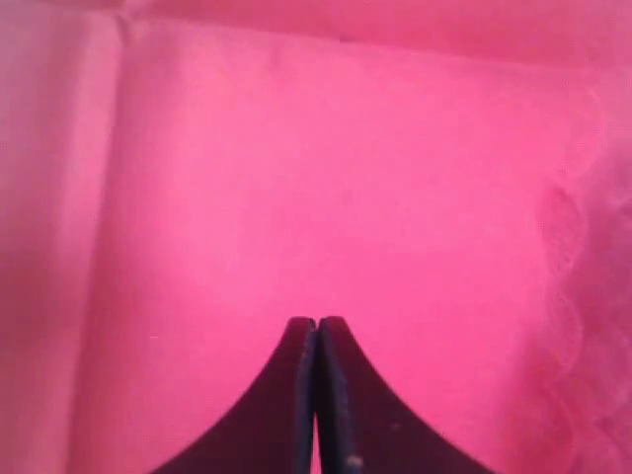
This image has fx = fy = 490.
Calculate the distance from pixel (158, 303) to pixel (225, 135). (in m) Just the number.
0.064
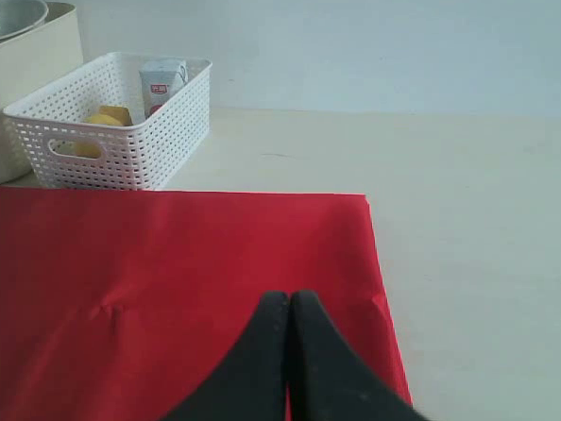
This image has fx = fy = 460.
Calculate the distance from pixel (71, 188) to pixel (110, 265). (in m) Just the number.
0.145
